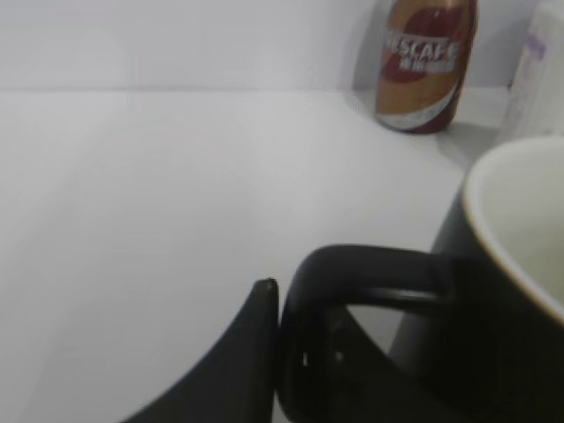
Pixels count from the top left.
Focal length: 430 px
Q1. What's the range from the camera to the brown coffee bottle at <424, 63>? Give it in centimetres.
A1. 26.5

Q2. what is distance of point <84, 405> to the camera
Give it in centimetres.
A2. 13.9

Q3. i need the depth for point <456, 47>
Give it in centimetres.
A3. 26.0

Q4. I'm trying to figure out if point <172, 18> or point <499, 142> is closer to the camera. Which?
A4. point <499, 142>

Q5. Find the distance between point <3, 218> and the camera. Give it in centimetres.
A5. 21.5

Q6. which one is more distant point <123, 202> or point <320, 20>
A6. point <320, 20>

Q7. For the log: distance between the brown coffee bottle at <424, 63> and point <320, 20>? Give it in centimetres.
A7. 10.3

Q8. Length of the straight line joining point <499, 142> and point <172, 18>? Give it in centimetres.
A8. 24.2

